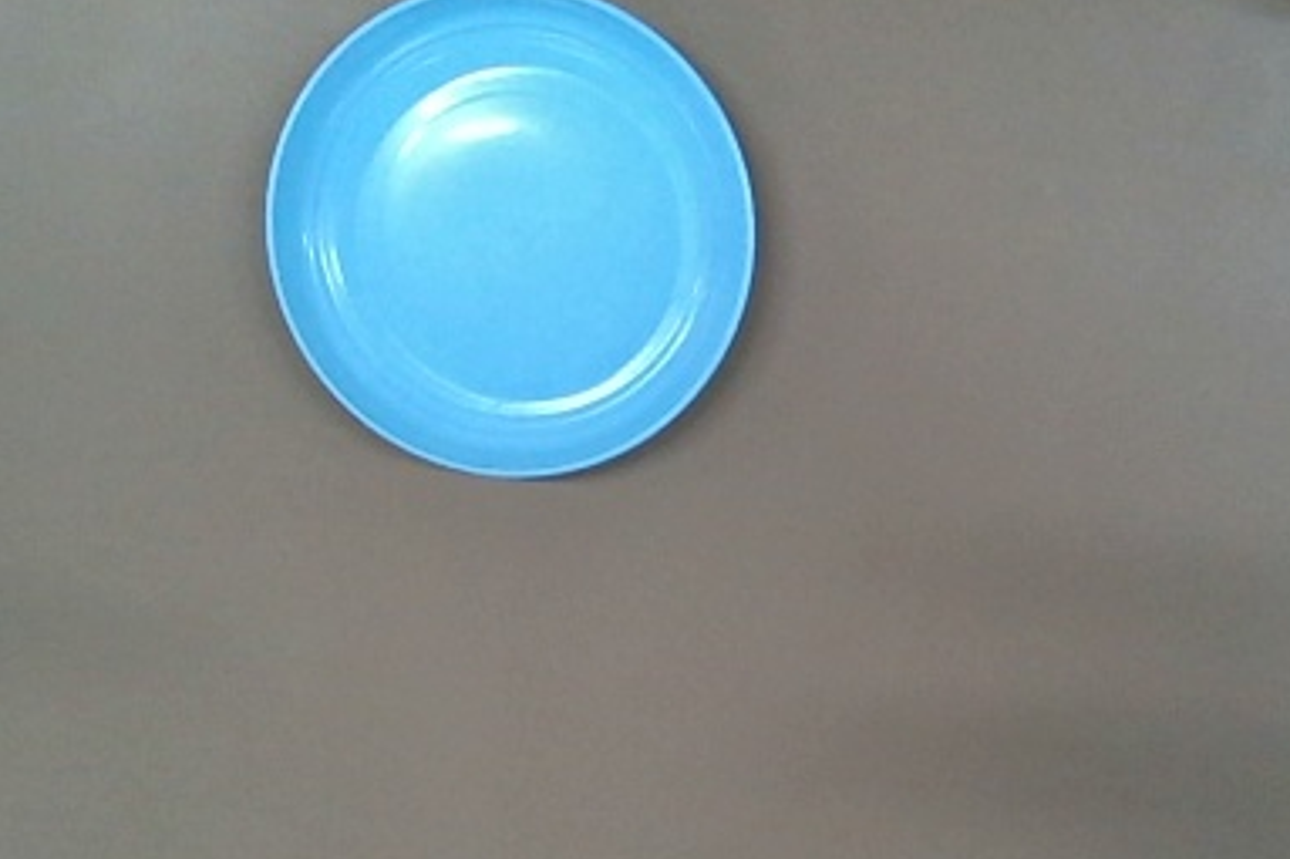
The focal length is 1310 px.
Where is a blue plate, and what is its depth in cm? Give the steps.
Pixel: (513, 220)
Endpoints: (335, 52), (685, 402)
Apparent span = √((685 - 335)² + (402 - 52)²) = 495 px
Physical span ≈ 19.8 cm
Depth = focal length × physical span / apparent span = 1310 × 19.8 / 495 = 52.4 cm
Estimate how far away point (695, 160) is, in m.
0.54
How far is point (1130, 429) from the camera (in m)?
0.57
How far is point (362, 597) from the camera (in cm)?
59.0
